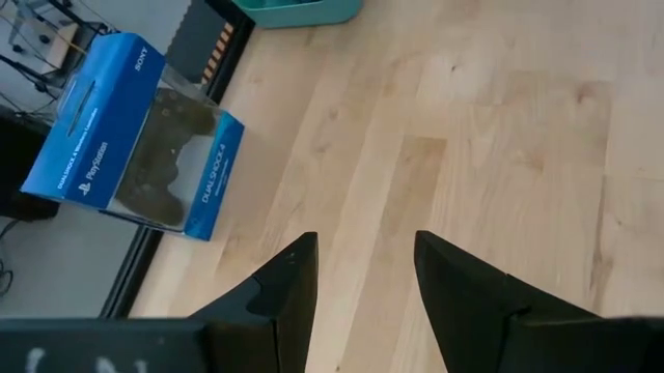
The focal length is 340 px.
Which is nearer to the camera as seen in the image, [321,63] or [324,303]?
[324,303]

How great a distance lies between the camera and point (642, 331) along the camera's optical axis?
3.5cm

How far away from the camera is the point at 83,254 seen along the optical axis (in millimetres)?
2137

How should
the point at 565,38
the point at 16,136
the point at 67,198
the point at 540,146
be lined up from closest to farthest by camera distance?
the point at 67,198 → the point at 540,146 → the point at 565,38 → the point at 16,136

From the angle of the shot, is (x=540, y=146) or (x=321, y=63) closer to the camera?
(x=540, y=146)

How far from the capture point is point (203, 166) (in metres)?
0.421

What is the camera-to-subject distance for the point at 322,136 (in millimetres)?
423

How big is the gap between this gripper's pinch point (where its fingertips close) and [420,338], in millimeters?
238

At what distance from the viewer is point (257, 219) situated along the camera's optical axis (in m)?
0.417

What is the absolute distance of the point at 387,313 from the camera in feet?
1.062

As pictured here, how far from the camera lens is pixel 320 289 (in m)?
0.357

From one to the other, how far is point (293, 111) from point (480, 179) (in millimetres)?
254

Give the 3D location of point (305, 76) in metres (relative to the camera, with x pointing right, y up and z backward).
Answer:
(-0.041, 0.158, -0.468)

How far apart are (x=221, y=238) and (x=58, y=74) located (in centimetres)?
330.0

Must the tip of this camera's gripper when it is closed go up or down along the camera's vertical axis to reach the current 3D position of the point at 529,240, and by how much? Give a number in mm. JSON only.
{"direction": "down", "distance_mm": 27}

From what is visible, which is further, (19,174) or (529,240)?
(19,174)

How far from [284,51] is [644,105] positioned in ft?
1.403

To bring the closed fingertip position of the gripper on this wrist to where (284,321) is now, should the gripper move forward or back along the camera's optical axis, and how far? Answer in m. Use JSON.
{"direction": "back", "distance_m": 0.046}

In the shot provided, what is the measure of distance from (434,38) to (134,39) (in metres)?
0.329

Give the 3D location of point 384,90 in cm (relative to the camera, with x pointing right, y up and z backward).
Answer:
(6.1, 12.1, -41.1)

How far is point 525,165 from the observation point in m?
0.322

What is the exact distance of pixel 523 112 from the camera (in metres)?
0.339

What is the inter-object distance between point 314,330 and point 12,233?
3.237 metres

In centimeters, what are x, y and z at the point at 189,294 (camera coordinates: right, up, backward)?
(-18.1, -13.1, -41.7)

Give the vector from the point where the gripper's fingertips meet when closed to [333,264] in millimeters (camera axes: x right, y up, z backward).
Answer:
(-11, -62, -252)

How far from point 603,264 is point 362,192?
0.224 m

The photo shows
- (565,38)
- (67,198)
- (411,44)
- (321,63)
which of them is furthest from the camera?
(321,63)
